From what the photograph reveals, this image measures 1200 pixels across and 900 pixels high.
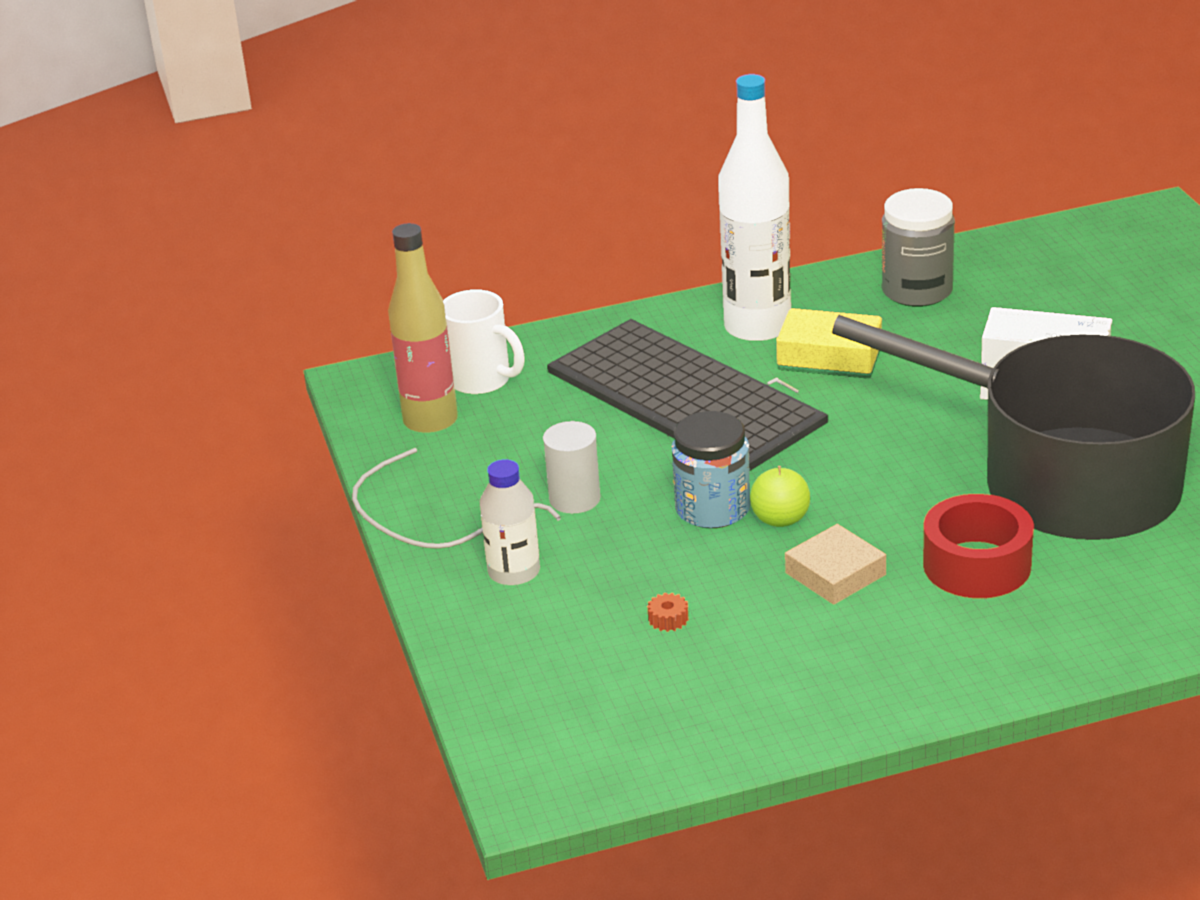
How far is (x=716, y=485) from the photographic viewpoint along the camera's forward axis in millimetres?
2258

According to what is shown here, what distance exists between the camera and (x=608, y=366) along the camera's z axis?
252.7 centimetres

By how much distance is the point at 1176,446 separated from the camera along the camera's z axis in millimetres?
2211

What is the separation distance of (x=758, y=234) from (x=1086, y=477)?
50.0 cm

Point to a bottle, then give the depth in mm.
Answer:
[754,224], 2501 mm

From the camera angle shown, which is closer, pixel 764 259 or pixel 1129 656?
pixel 1129 656

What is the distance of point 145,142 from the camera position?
4.519m

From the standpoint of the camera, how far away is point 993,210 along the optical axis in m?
4.074

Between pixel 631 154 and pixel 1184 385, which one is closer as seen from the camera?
pixel 1184 385

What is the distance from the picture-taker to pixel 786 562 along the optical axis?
221.8cm

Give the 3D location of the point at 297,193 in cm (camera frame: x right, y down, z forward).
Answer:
(-56.6, -48.0, 429.8)

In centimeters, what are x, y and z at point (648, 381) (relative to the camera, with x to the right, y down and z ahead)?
(5.3, -7.5, 250.1)

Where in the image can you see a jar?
[918,248]

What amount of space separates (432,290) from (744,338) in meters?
0.389

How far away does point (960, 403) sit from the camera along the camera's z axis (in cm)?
245.2

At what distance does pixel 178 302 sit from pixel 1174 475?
2.195 m

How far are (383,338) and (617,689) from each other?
183.0 centimetres

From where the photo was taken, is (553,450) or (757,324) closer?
(553,450)

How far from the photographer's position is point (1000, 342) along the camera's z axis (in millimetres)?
2411
